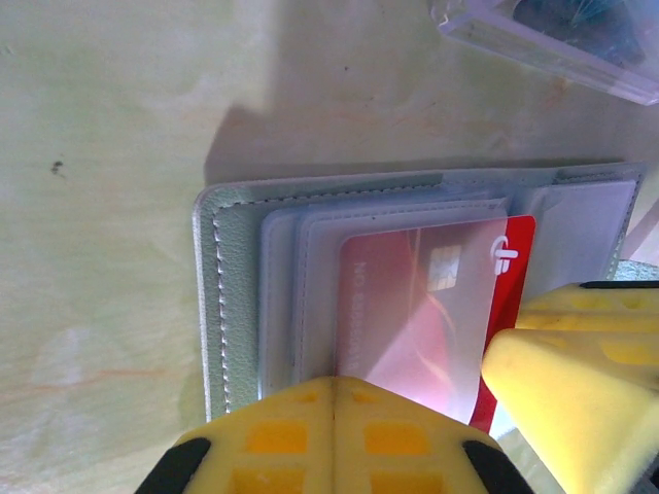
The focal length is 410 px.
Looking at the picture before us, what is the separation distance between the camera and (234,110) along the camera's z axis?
2.70 inches

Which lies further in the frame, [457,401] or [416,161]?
[457,401]

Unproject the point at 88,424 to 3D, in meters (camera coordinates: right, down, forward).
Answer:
(-0.046, 0.034, 0.076)

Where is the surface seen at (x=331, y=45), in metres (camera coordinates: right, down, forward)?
(0.000, -0.036, 0.073)

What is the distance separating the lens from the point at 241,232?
0.244 feet

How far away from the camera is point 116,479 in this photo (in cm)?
8.4

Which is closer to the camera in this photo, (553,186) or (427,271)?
(427,271)

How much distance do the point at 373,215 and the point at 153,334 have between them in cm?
4.9

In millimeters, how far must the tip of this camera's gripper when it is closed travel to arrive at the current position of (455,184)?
55

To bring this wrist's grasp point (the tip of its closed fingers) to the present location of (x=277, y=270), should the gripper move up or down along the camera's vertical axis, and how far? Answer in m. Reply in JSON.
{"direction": "up", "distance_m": 0.025}

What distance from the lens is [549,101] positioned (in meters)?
0.110

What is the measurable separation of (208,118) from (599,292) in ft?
0.398

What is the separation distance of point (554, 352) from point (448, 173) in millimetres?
49

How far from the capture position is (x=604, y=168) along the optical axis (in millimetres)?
135

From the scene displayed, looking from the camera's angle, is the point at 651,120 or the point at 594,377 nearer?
the point at 594,377

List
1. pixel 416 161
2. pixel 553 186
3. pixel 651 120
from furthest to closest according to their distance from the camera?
pixel 651 120 > pixel 553 186 > pixel 416 161

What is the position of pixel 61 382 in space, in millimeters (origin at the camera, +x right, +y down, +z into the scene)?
(-47, 24, 71)

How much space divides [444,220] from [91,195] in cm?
7.2

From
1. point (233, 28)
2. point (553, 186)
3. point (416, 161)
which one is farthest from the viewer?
point (553, 186)

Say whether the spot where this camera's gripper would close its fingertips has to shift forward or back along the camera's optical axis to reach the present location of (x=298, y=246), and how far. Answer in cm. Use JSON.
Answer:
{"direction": "back", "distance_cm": 1.7}

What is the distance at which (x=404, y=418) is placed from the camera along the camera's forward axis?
0.232ft

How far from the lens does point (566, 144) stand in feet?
0.400

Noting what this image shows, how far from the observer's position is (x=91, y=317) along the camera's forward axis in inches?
2.73

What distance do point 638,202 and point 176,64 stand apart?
181 millimetres

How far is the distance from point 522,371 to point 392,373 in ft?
0.105

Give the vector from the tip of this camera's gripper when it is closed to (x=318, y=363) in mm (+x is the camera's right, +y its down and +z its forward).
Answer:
(-3, -4, -6)

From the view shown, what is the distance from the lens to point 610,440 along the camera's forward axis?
0.080 m
